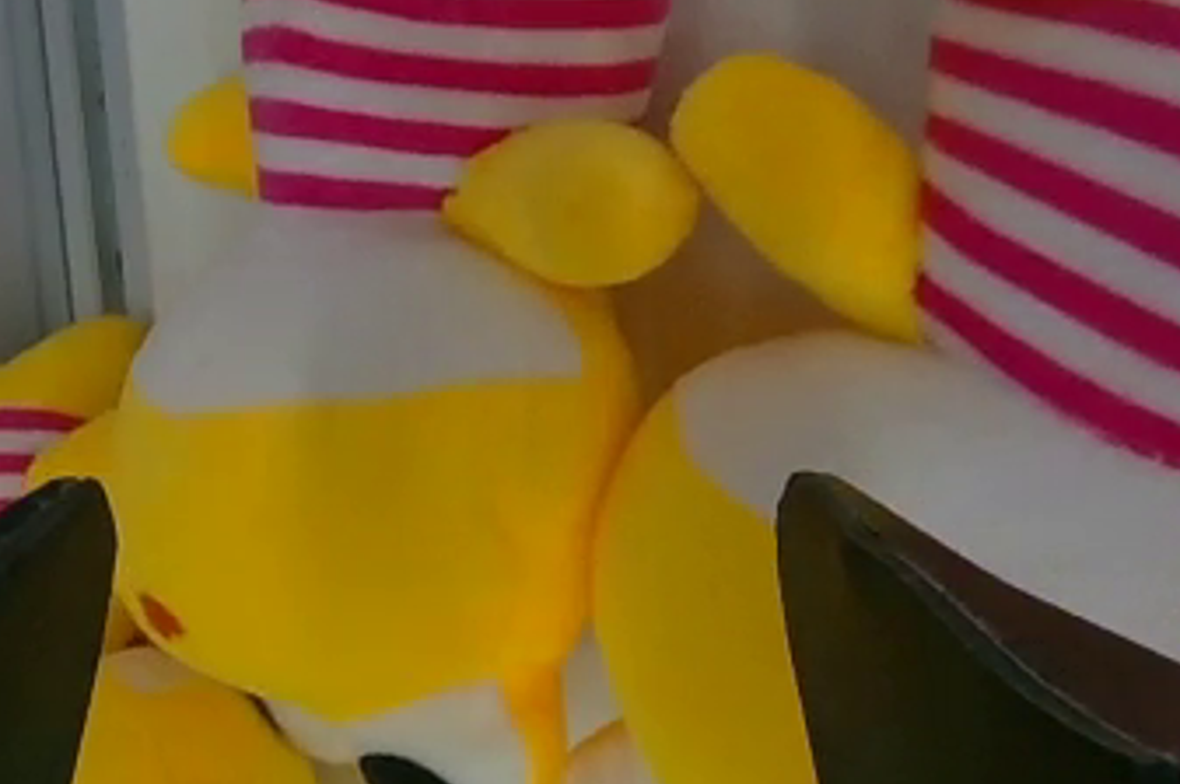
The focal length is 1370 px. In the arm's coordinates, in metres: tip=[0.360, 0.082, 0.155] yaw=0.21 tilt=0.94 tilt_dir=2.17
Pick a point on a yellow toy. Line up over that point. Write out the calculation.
Yellow toy: at (369, 425)
Spot straight below the gripper: (643, 455)
Error right in the picture ≈ -0.039 m
Error up in the picture ≈ 0.004 m
Picture right, in the arm's axes = (cos(yaw), sin(yaw)) = (cos(0.21), sin(0.21)) = (0.978, 0.208)
Picture up, in the arm's axes = (-sin(yaw), cos(yaw)) = (-0.208, 0.978)
Move = error right × picture right + error up × picture up = -0.039 × (0.978, 0.208) + 0.004 × (-0.208, 0.978) = (-0.039, -0.004) m
New position = tip + move = (0.360, 0.082) + (-0.039, -0.004) = (0.321, 0.078) m
Distance to move = √((-0.039)² + (-0.004)²) = 0.039 m
Lined up before moving (within 0.02 m)? 0.039 ≥ 0.02, so no
